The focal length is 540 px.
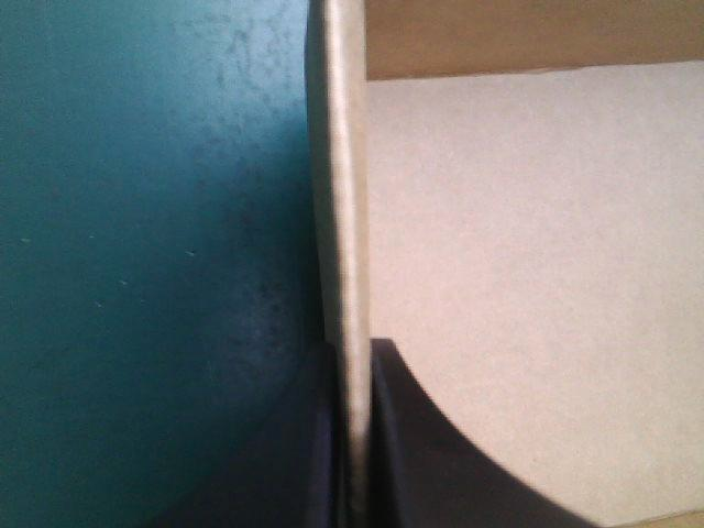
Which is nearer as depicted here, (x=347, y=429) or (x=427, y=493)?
(x=427, y=493)

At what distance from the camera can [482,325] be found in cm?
20.4

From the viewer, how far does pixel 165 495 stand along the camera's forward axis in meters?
0.253

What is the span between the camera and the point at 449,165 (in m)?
0.189

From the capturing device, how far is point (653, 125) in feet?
0.660

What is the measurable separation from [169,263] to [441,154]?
0.406ft

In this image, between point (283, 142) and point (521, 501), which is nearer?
point (521, 501)

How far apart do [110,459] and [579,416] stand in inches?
7.92

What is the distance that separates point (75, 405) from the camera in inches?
9.34

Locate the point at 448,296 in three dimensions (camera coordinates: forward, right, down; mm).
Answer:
(199, 37, 22)

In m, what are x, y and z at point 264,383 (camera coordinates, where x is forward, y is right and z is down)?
(0.251, -0.038, 0.068)

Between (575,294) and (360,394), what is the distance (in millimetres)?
145

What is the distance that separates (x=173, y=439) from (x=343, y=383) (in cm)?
18.5

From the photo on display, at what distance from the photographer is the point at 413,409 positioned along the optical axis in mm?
86

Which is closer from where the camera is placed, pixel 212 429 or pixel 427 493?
pixel 427 493

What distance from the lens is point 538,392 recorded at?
213 mm

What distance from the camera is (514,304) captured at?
0.205 meters
